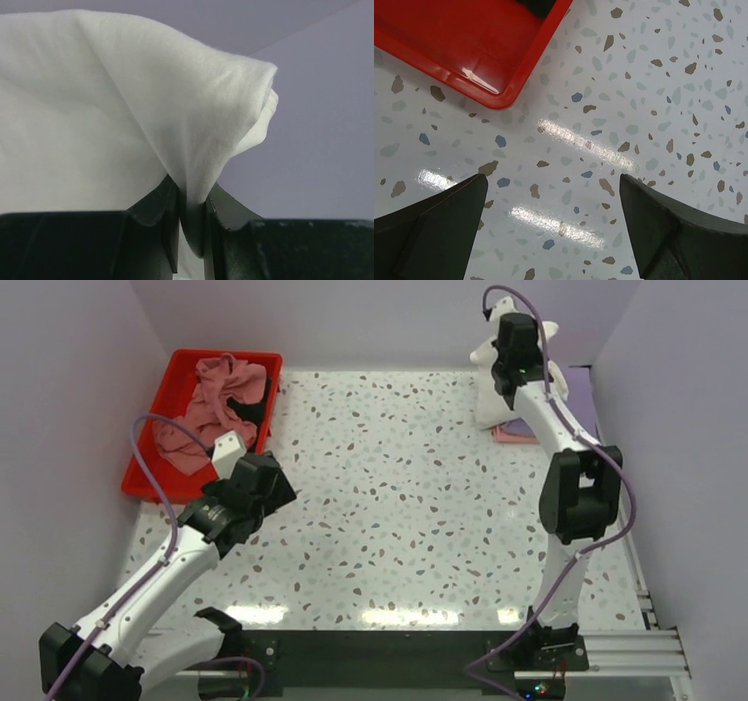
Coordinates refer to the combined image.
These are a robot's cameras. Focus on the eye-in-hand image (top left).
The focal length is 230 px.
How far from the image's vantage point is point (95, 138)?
0.716 feet

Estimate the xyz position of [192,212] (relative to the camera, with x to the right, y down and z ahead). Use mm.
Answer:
(3, 35, 112)

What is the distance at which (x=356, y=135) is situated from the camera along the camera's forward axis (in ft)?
0.98

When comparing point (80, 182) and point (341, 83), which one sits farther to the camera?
point (341, 83)

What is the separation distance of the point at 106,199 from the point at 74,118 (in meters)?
0.08

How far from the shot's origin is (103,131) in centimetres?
21.7

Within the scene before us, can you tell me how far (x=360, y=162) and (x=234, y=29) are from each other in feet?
0.83

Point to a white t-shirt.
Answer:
(117,117)

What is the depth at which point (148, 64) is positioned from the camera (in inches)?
6.19

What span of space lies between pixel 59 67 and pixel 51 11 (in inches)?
4.79

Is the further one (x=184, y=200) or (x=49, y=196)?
(x=49, y=196)

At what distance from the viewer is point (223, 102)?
0.13 metres

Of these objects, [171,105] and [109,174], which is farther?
[109,174]

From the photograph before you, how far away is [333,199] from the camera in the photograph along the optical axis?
31.3 cm

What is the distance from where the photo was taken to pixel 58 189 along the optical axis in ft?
0.74

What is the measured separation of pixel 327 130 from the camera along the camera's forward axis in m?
0.32

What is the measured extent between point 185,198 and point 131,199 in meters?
0.13

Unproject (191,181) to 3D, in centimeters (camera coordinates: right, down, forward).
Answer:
(0.2, 2.2, 11.9)
